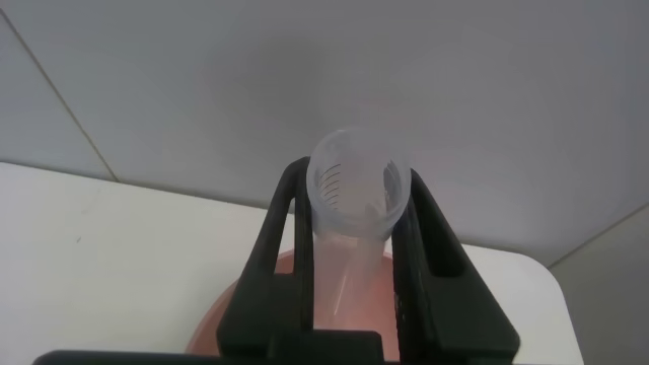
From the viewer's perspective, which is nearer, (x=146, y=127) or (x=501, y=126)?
(x=501, y=126)

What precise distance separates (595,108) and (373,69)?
0.117 metres

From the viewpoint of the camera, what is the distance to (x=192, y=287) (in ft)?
0.775

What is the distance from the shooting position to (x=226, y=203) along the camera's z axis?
11.08 inches

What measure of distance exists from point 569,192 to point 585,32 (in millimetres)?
116

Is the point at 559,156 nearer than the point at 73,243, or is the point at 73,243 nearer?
the point at 559,156

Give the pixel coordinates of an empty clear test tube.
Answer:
[345, 274]

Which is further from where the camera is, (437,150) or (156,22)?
(437,150)

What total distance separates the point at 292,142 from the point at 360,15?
9.3cm

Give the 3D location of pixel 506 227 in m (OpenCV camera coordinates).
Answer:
(0.144, 0.032, 0.257)

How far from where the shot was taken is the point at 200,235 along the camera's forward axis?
0.261m

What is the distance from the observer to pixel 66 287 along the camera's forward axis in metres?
0.230

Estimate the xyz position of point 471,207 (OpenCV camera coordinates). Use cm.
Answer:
(11.1, 1.6, 24.5)

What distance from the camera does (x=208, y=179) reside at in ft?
0.882

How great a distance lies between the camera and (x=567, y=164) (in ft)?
0.658

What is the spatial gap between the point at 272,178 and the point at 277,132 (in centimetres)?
5.0

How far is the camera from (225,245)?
0.846 ft

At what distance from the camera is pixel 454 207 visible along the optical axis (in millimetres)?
247
